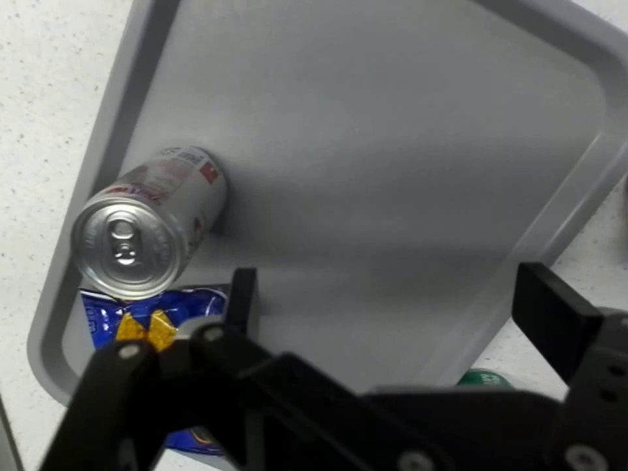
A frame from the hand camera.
Q: Sorting detections by x ascending, would the grey tray at (x=421, y=128) come after or before an object sitting exactly at the image centre?
A: after
Q: If I poke the grey tray at (x=421, y=128) on its right side, will it slide toward the centre of the photo?
A: yes
